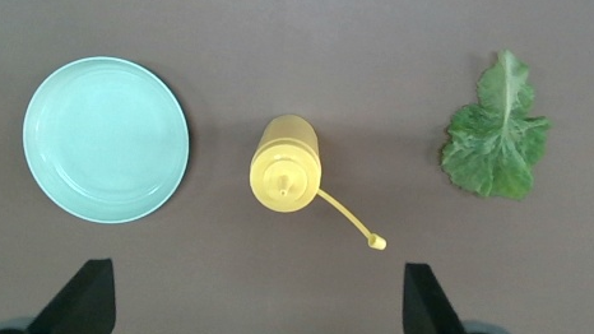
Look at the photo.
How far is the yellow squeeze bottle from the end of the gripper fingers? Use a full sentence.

From the end effector fingertips to the yellow squeeze bottle it is 26 cm.

